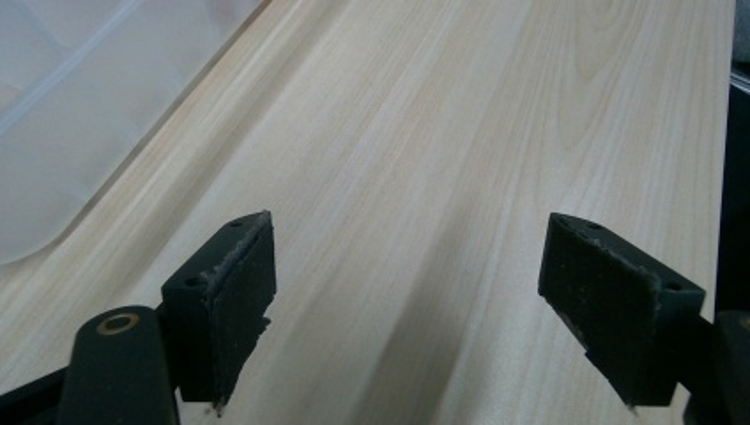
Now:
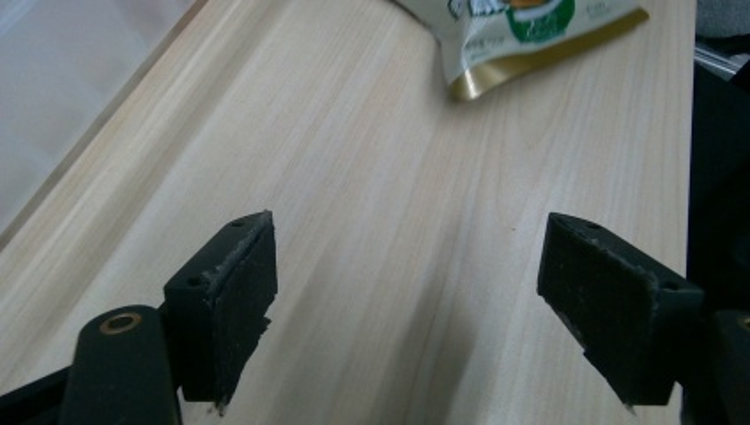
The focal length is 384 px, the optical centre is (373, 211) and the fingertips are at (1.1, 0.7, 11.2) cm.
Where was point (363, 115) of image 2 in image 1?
[413, 110]
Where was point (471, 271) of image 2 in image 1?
[508, 262]
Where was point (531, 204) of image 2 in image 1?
[568, 201]
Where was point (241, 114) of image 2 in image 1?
[301, 103]
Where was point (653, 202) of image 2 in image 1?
[686, 207]
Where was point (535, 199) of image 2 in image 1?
[571, 197]
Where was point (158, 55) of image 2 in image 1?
[228, 46]
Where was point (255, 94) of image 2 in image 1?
[314, 86]
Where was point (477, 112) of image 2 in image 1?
[519, 113]
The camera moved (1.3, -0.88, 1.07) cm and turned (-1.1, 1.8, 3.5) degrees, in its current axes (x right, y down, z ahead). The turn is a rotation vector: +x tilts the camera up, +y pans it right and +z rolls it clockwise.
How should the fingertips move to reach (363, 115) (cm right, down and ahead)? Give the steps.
In image 1: (413, 110)
Lens distortion: small
Without the rotation = (413, 110) rotated by (1.1, -1.8, -3.5) degrees = (395, 100)
Disparity in x = 395 - 363 = 32 px
Pixels from centre = 395 - 373 = 22 px
Depth = (focal length * move right - pixels from centre * move ahead) / disparity = (384 * 1.3 - 22 * 1.07) / 32 = (499.2 - 23.54) / 32 = 475.66 / 32 = 14.9 cm
Right of the camera = (x - centre x) * depth / focal length = (363 - 373) * 14.9 / 384 = -0.4 cm
Down from the camera = (y - centre y) * depth / focal length = (115 - 211) * 14.9 / 384 = -3.7 cm
Offset = (right, down, depth) - fingertips = (-0.4, -3.7, 14.9) - (1.1, 0.7, 11.2) = (-1.5, -4.4, 3.7) cm
Would the fingertips close on that exact spot? no
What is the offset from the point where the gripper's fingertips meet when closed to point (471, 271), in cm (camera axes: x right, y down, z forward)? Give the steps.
In image 1: (508, 262)
Lens distortion: small
Without the rotation = (508, 262) rotated by (1.1, -1.8, -3.5) degrees = (497, 246)
Disparity in x = 497 - 471 = 26 px
Pixels from centre = 497 - 373 = 124 px
Depth = (focal length * move right - pixels from centre * move ahead) / disparity = (384 * 1.3 - 124 * 1.07) / 26 = (499.2 - 132.68) / 26 = 366.52 / 26 = 14.1 cm
Right of the camera = (x - centre x) * depth / focal length = (471 - 373) * 14.1 / 384 = 3.6 cm
Down from the camera = (y - centre y) * depth / focal length = (271 - 211) * 14.1 / 384 = 2.2 cm
Offset = (right, down, depth) - fingertips = (3.6, 2.2, 14.1) - (1.1, 0.7, 11.2) = (2.5, 1.5, 2.9) cm
Would the fingertips close on that exact spot? no
